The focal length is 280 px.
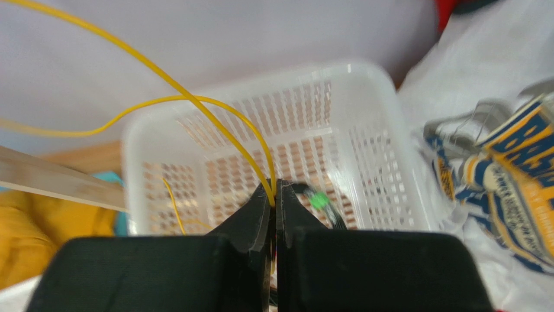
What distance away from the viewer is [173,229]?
29.6 cm

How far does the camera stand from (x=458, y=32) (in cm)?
24.6

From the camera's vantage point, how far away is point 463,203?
0.27 m

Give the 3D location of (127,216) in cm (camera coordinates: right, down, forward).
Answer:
(-20.6, 8.7, 39.1)

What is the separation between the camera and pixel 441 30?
0.29 metres

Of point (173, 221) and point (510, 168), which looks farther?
point (173, 221)

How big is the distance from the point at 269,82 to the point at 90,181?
0.19m

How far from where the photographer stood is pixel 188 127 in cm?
30.0

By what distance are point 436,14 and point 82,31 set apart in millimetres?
363

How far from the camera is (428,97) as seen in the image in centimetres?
29.3

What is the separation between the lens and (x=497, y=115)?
0.799 feet

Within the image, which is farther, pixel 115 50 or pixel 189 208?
pixel 189 208

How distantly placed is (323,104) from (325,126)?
0.150 ft

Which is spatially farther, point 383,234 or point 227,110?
point 227,110

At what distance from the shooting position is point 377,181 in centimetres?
29.5

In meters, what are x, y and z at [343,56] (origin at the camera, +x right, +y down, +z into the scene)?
(0.087, -0.122, 0.346)

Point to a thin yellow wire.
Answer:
[195,98]
